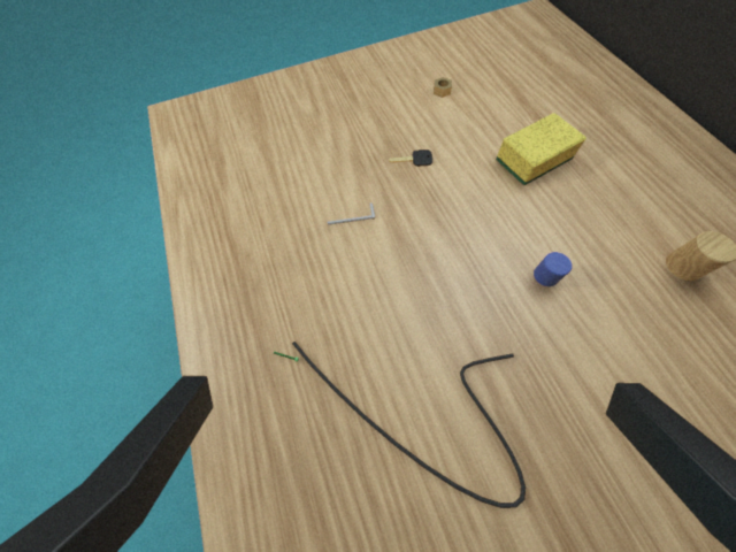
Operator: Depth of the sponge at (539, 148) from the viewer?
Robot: ~40.8 cm
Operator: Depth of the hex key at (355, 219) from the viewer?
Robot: ~41.4 cm
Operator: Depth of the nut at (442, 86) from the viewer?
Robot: ~50.2 cm
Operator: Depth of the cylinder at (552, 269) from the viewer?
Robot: ~34.3 cm
